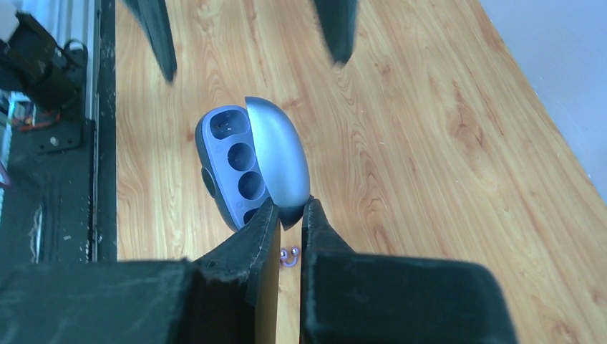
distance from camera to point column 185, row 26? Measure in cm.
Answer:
57.3 cm.
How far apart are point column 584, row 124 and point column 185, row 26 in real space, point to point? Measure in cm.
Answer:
68.7 cm.
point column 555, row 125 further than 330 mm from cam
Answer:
Yes.
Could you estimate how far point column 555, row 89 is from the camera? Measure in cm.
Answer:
49.5 cm.
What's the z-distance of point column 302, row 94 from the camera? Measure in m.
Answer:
0.520 m.
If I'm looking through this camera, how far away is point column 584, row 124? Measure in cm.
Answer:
46.3 cm.
